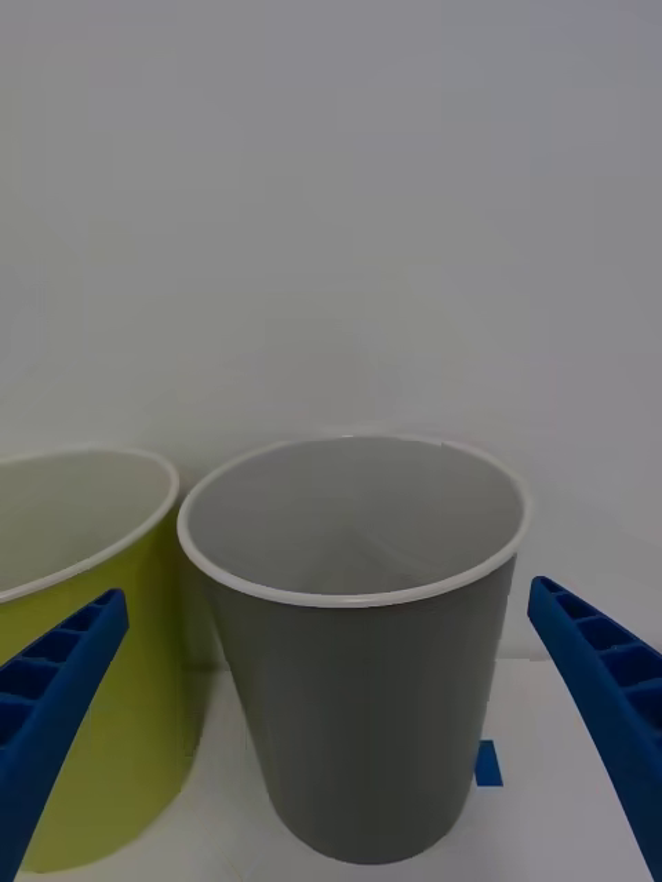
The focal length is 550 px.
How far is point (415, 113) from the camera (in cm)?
34.3
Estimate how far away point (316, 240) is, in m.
0.371
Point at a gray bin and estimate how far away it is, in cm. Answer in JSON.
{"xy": [352, 620], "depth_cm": 24.2}
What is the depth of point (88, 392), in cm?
41.6
